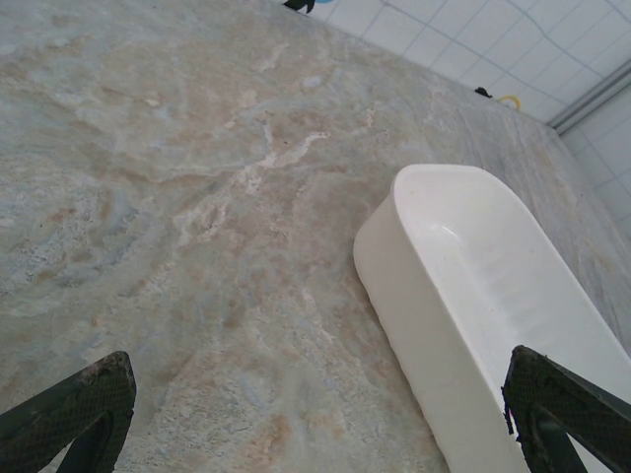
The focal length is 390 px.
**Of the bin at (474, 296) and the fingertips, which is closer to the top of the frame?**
the bin at (474, 296)

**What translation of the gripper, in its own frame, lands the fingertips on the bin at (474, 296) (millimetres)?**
134 right / 121 down / 199 forward

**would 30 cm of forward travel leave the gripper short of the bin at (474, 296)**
no

